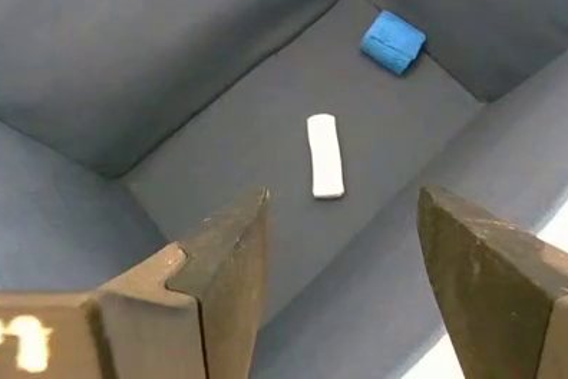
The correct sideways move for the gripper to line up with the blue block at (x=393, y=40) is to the right.
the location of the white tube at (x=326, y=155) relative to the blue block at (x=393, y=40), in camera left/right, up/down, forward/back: 2.7 inches left, 4.5 inches down and 0.9 inches back
